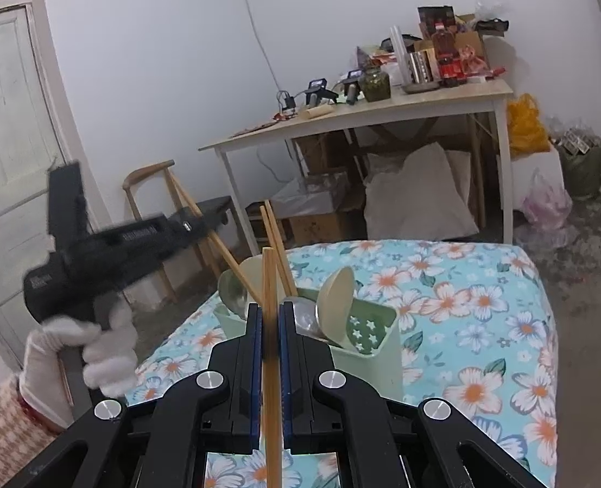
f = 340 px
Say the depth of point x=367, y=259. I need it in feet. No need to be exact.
~2 feet
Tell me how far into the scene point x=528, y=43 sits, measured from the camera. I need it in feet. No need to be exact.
~4 feet
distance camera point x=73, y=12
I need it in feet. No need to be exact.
~4 feet
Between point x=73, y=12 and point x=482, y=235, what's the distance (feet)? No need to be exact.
~8 feet
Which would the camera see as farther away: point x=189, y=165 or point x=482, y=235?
point x=189, y=165
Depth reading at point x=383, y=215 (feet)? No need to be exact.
~5 feet
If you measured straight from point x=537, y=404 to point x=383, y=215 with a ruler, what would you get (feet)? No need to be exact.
~4 feet
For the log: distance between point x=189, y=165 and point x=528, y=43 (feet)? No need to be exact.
~7 feet
